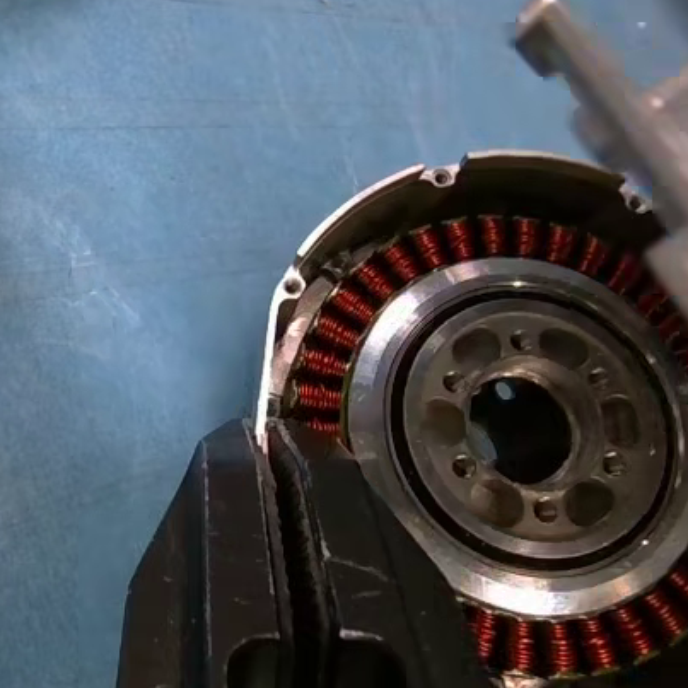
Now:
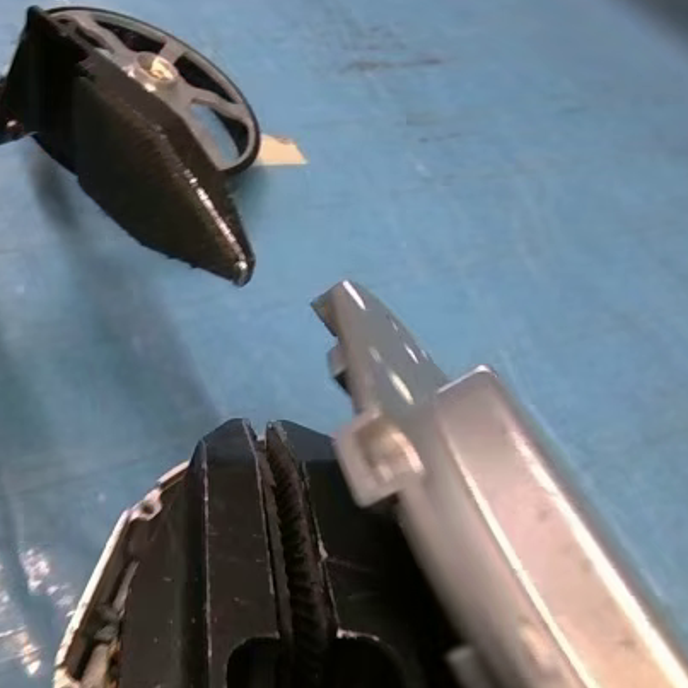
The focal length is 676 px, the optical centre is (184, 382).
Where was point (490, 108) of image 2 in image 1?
out of view
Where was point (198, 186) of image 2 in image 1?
out of view
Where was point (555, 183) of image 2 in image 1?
[462, 47]
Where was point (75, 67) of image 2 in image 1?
out of view
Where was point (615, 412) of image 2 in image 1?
hidden
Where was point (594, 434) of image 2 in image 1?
hidden
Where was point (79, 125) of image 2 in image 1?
out of view
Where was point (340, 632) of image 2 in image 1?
on the gripper
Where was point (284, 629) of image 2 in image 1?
on the gripper
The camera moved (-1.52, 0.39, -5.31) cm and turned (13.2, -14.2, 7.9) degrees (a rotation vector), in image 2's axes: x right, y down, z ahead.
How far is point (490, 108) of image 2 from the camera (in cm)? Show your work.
In image 1: out of view, so can't triangulate
Depth by eye ≈ 29.5 cm
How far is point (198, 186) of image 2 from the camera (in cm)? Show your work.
In image 1: out of view, so can't triangulate
Depth by eye ≈ 11.9 cm
